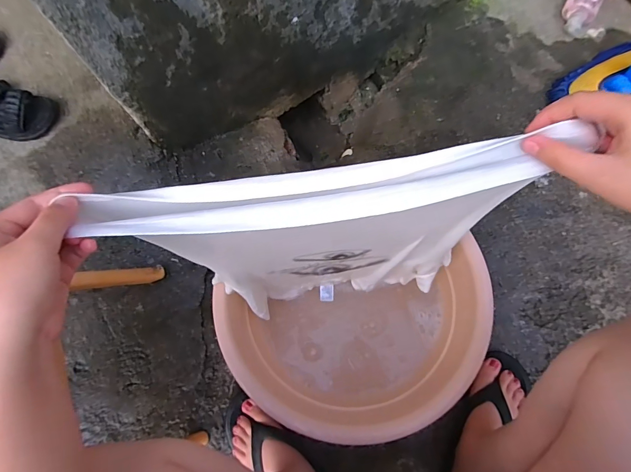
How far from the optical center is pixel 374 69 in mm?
900

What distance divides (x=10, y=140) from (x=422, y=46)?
917 millimetres

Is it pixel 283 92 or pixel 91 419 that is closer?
pixel 91 419

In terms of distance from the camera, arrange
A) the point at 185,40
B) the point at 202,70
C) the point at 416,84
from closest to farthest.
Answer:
the point at 185,40 < the point at 202,70 < the point at 416,84

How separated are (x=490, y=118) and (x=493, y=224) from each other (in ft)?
0.814

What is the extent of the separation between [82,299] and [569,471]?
80.8 centimetres

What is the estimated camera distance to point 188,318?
727 millimetres

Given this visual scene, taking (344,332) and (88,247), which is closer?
(88,247)

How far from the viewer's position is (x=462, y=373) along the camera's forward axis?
0.548m

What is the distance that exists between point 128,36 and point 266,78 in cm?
28.4

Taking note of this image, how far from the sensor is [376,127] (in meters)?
0.882

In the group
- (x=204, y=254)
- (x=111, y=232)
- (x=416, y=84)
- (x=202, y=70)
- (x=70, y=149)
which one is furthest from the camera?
(x=416, y=84)

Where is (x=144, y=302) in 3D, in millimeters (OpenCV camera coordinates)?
(-345, 135, 735)

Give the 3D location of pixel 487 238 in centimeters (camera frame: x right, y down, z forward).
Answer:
(34.6, 0.6, 73.1)

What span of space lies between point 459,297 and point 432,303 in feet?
0.217

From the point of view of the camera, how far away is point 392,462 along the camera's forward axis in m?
0.637

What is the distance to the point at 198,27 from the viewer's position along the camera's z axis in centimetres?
59.8

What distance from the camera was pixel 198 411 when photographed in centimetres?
68.4

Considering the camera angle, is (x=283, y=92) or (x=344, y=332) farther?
(x=283, y=92)

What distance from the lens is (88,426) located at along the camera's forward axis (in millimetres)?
666

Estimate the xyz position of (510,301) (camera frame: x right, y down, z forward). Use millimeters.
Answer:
(373, 125, 696)

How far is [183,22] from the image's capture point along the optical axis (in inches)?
22.80

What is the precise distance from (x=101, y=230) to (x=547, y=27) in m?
0.996
